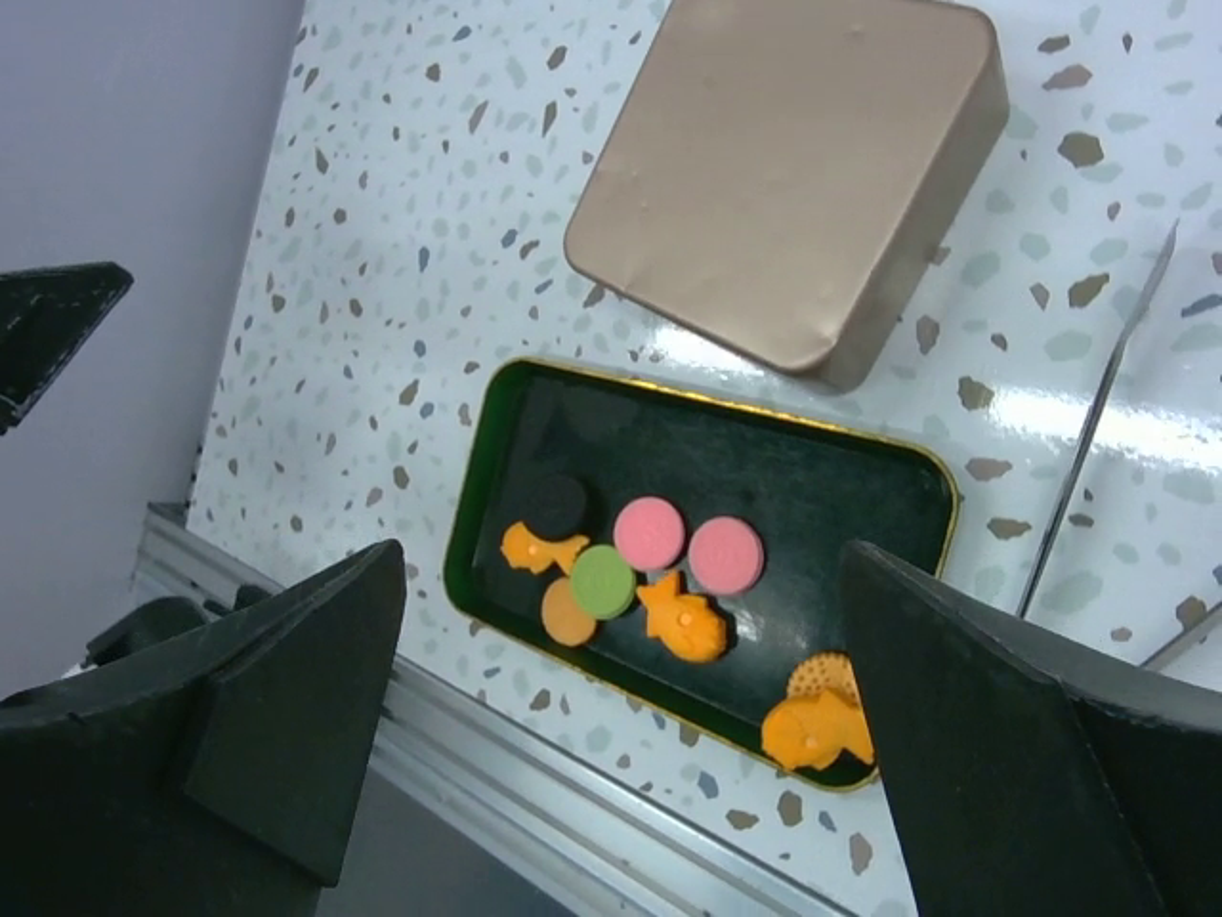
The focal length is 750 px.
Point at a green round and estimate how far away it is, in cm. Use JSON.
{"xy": [604, 581], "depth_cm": 46.5}
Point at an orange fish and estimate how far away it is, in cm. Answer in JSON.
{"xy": [527, 553], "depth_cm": 49.2}
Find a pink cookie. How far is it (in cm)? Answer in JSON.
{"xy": [646, 524], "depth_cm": 45.3}
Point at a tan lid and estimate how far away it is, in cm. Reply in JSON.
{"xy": [799, 144], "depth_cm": 36.8}
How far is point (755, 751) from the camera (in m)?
0.400
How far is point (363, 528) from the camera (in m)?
0.610
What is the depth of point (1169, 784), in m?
0.060
